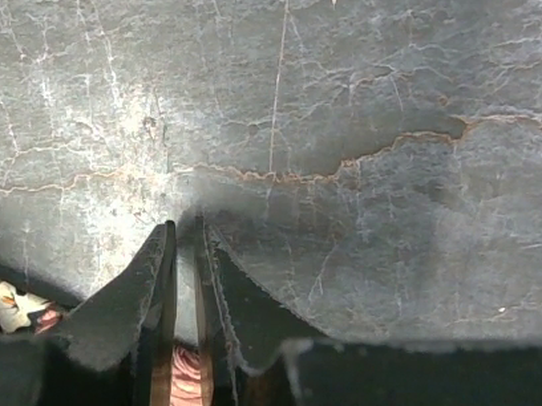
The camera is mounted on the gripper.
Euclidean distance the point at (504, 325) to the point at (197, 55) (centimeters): 9.9
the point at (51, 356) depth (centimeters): 3.8
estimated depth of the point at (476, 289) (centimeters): 14.5
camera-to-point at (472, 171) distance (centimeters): 14.1
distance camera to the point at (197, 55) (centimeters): 14.6
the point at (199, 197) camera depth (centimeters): 15.2
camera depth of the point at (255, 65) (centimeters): 14.4
